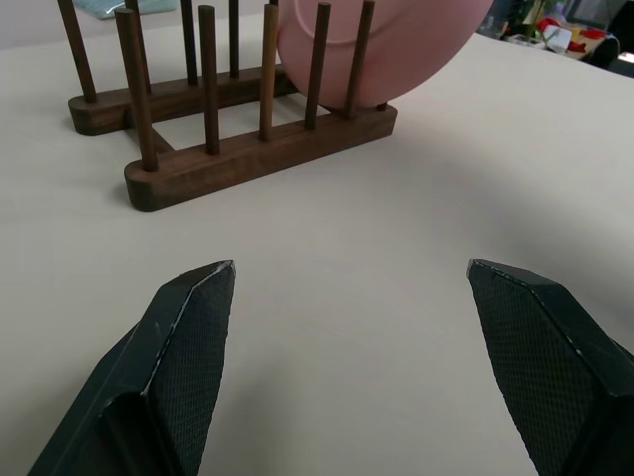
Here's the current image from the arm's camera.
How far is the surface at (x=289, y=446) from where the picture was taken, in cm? Somewhere near 12.3 centimeters.
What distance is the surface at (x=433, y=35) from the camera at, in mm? Around 250 millimeters.
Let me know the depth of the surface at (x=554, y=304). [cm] Maybe 7.2 centimeters.
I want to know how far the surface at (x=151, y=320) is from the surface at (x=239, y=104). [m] Somewhere around 0.295 meters.
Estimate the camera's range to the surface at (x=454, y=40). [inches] About 9.9 inches from the camera.
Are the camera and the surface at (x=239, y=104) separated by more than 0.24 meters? Yes.
